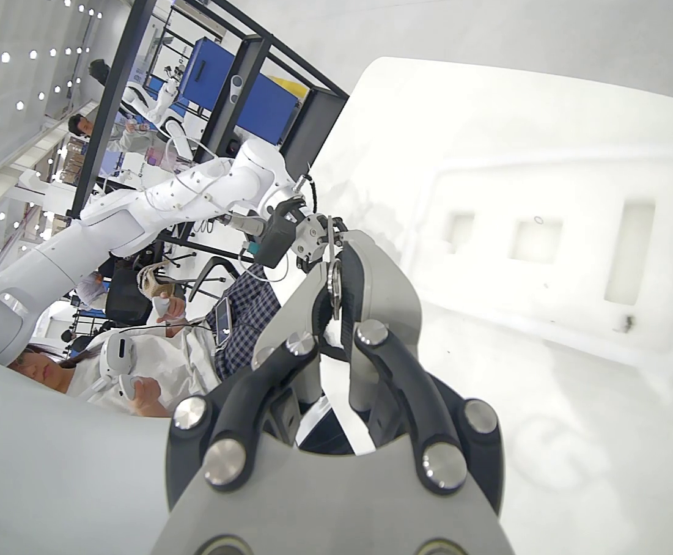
Measured point to point, the small metal key seen at (x=334, y=278) and the white foam block seen at (x=575, y=245) are 11.3 in apart.
Measured from the camera, the small metal key seen at (x=334, y=278) is 4.6 in away.
In the real scene, the surface at (x=379, y=308) and the surface at (x=558, y=34) are separated by 55.9 in, point to point.
When the white foam block seen at (x=575, y=245) and the surface at (x=153, y=214) are compared by camera distance, the farther is the surface at (x=153, y=214).
The surface at (x=450, y=360) sits 15.0 in from the camera.
In camera coordinates, the surface at (x=112, y=36) has a depth of 172.1 in.
Out of the surface at (x=36, y=136) and the surface at (x=558, y=34), the one further from the camera is the surface at (x=36, y=136).
